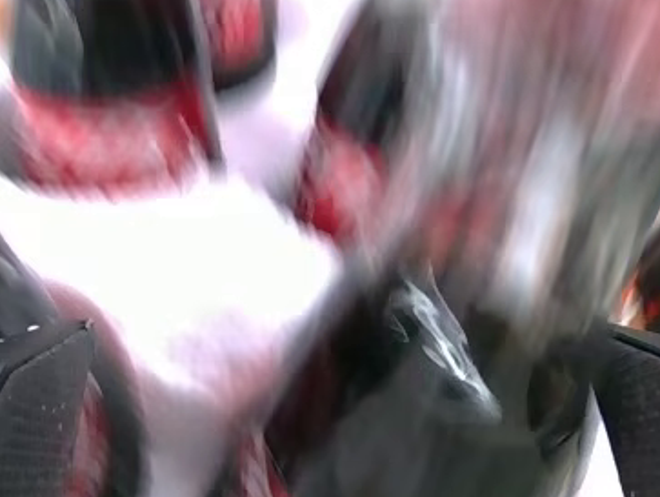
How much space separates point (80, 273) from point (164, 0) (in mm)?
66

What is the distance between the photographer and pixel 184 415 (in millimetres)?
136

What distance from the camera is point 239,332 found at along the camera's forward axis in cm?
14.6

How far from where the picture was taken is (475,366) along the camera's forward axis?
0.091 m

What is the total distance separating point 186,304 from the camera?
147mm

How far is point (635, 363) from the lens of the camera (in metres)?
0.092

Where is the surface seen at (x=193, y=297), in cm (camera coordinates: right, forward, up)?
(-2.8, 14.8, -1.0)

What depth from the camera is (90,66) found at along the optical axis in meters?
0.162

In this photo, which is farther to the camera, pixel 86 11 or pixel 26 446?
pixel 86 11

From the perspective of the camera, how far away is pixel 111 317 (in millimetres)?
142

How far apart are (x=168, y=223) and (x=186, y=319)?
3.0 cm

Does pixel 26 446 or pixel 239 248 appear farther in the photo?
pixel 239 248

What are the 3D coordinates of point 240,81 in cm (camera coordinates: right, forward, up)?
(-3.1, 24.9, 5.7)

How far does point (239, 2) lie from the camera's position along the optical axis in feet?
0.784

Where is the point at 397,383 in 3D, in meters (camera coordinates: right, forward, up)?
(0.009, 0.093, -0.017)

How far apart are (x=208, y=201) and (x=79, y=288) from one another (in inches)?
1.57

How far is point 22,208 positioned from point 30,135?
1.8 centimetres

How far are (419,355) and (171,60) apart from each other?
0.111 m

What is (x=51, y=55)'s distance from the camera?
6.26 inches

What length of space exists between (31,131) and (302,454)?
11.0 centimetres
